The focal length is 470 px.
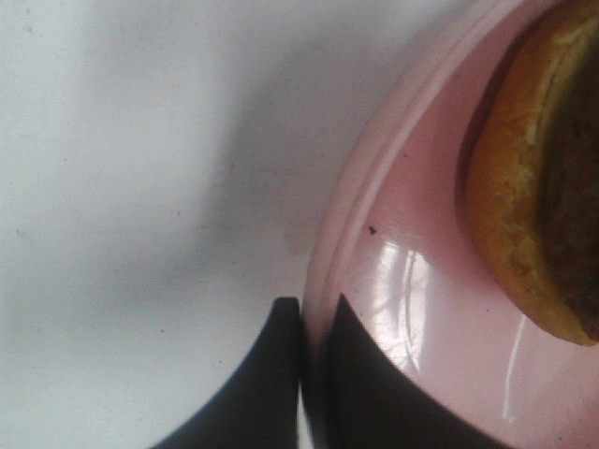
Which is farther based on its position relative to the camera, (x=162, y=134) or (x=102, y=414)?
(x=102, y=414)

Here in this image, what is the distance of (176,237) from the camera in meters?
0.13

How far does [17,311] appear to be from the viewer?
0.413ft

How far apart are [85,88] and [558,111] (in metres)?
0.11

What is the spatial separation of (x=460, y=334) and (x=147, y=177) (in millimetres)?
99

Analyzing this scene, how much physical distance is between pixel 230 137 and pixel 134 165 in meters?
0.03

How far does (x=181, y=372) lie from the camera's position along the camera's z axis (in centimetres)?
14.2

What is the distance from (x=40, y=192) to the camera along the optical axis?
4.67 inches

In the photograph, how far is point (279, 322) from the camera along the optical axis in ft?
0.33

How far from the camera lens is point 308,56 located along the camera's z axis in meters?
0.13

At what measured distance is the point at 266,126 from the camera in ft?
0.42

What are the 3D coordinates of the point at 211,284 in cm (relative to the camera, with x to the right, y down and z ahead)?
(-2.6, 2.2, 13.6)

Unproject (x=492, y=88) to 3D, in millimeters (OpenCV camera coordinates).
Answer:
(50, -31, 123)

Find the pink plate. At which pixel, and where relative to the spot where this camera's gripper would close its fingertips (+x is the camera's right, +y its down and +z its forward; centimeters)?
[440,355], offset (4.0, 1.2, 1.6)

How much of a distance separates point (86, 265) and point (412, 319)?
90mm

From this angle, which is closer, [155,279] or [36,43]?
[36,43]

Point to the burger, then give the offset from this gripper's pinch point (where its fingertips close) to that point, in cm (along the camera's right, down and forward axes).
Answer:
[524, 187], offset (5.5, -3.6, -0.5)

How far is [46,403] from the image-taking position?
135 mm
